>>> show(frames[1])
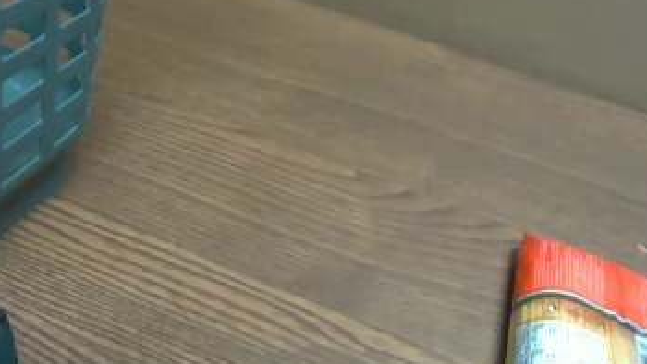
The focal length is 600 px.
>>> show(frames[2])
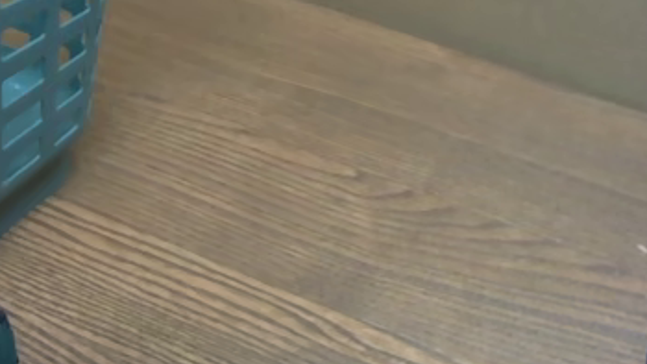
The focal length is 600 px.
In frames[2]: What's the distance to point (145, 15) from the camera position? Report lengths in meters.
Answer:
0.524
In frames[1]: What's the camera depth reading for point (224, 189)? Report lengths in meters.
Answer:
0.371
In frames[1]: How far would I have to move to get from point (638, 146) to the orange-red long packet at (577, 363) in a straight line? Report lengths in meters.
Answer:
0.315
